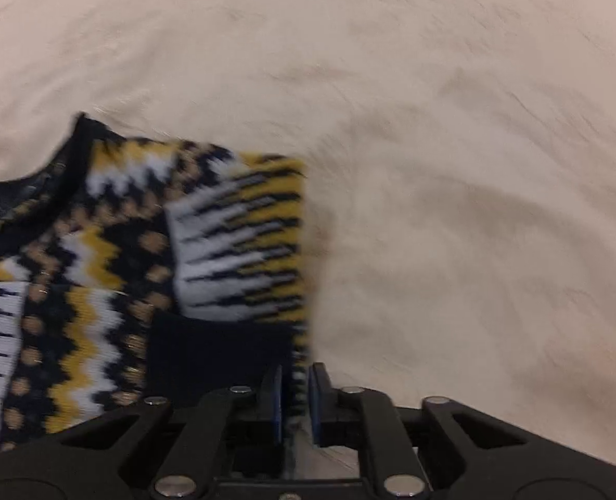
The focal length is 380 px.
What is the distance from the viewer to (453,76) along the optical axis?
0.263 m

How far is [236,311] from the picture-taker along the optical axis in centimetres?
17.0

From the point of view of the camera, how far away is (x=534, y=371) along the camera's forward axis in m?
0.149

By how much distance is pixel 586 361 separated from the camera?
146 mm

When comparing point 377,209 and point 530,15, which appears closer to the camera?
point 377,209

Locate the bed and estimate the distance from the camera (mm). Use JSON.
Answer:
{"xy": [469, 149], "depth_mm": 221}

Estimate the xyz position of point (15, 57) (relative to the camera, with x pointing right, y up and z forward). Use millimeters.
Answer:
(-338, 238, 321)

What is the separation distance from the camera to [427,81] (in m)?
0.258

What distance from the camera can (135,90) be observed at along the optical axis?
25.9 centimetres

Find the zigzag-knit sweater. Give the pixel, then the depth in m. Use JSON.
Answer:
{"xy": [43, 296], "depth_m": 0.175}

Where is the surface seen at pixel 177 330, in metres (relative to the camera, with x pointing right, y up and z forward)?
(-0.058, -0.035, 0.166)

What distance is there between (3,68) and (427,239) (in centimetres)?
47.6

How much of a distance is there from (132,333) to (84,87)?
0.759 feet

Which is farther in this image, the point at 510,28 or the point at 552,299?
the point at 510,28

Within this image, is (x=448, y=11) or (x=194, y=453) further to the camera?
(x=448, y=11)

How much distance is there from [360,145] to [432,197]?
53 millimetres

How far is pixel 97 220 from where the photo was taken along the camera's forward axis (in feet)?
0.635

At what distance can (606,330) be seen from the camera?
0.151 metres

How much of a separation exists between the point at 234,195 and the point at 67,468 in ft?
0.522
